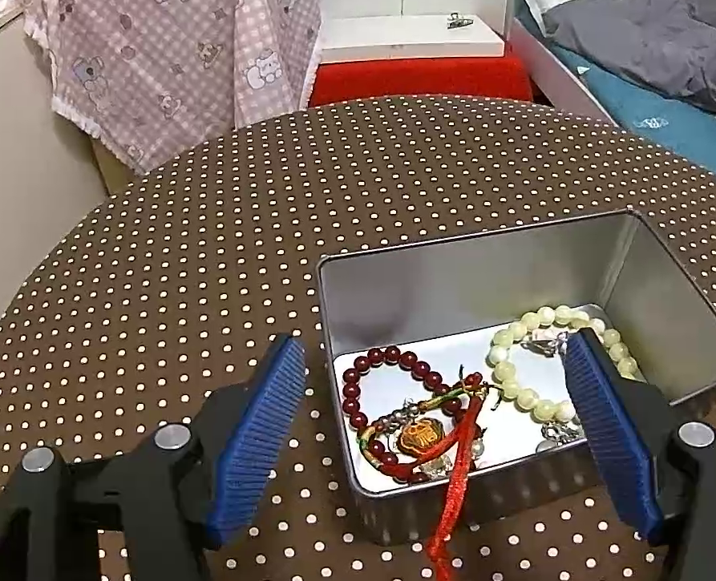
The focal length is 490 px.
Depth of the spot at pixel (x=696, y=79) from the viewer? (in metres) About 0.881 metres
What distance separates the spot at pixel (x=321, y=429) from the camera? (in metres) About 0.207 metres
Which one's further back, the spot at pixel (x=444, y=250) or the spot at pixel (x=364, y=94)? The spot at pixel (x=364, y=94)
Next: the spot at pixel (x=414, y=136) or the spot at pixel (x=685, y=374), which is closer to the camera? The spot at pixel (x=685, y=374)
